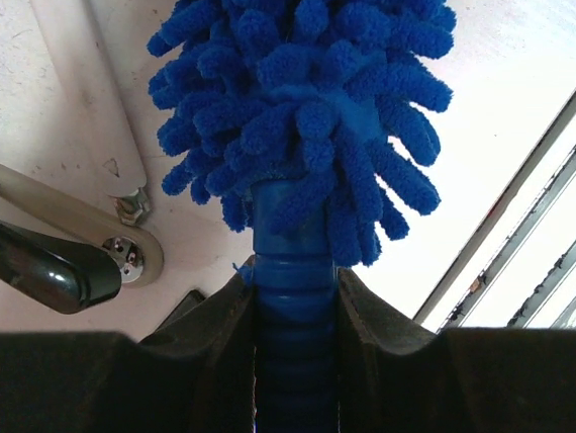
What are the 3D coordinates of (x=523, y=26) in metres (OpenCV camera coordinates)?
(0.114, -0.092, 0.186)

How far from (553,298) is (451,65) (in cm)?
13.8

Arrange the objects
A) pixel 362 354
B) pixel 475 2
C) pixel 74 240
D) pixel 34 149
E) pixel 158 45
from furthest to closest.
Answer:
pixel 34 149
pixel 74 240
pixel 475 2
pixel 158 45
pixel 362 354

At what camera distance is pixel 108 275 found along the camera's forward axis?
196mm

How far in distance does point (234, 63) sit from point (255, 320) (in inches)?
2.68

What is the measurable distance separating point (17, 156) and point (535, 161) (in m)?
0.290

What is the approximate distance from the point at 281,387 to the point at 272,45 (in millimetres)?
91

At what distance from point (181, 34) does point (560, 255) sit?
213mm

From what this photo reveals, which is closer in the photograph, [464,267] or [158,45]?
[158,45]

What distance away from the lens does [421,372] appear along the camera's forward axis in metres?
0.045

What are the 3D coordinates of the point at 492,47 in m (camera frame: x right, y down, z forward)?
(0.100, -0.083, 0.190)

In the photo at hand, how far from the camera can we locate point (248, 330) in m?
0.095

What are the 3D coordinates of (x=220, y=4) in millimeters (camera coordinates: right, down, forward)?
(-18, -57, 107)

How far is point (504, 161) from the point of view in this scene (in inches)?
7.88

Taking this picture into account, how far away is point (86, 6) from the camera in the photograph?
0.673ft

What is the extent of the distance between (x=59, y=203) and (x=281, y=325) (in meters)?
0.184

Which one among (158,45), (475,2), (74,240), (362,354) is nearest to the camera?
(362,354)

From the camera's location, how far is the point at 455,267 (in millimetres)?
216

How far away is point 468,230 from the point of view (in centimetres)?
21.0

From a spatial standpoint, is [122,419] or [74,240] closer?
[122,419]

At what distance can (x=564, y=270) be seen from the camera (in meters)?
0.208

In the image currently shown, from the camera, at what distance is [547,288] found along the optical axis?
211mm

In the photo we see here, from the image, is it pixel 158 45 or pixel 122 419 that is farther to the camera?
pixel 158 45
